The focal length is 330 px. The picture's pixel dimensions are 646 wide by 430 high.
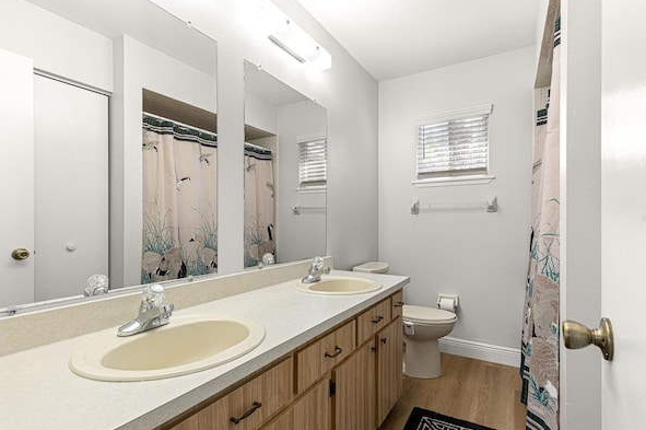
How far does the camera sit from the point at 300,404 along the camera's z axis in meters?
1.05

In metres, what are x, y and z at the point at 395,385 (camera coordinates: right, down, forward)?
(0.41, 0.96, 1.83)

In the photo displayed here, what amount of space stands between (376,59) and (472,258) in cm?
185

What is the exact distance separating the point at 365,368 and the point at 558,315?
0.81 meters

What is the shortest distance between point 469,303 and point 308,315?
200 cm

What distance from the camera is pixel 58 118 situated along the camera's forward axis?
3.33ft

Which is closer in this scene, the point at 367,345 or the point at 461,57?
the point at 367,345

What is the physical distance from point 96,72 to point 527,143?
2.71 meters

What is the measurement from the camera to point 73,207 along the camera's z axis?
1.07m

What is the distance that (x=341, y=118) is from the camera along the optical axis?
2.56 metres

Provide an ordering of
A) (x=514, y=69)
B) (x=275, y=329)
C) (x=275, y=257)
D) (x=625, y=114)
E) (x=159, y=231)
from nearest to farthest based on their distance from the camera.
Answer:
(x=625, y=114), (x=275, y=329), (x=159, y=231), (x=275, y=257), (x=514, y=69)

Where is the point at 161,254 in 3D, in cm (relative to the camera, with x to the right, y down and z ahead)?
(-64, 16, 132)

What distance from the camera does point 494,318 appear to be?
2599mm

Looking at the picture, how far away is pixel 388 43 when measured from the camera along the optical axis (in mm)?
2519

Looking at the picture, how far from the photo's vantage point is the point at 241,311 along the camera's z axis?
1266mm

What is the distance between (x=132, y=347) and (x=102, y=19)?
1.07 metres

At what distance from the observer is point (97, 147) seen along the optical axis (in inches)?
44.0

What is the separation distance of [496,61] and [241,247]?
2.49 metres

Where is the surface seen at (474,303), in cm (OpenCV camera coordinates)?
(126, 74, 268)

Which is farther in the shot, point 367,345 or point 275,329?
point 367,345

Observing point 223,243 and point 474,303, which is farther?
point 474,303

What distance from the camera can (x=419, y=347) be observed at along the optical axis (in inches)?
93.7

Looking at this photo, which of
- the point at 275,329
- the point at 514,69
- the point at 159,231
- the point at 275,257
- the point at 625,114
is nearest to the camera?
the point at 625,114
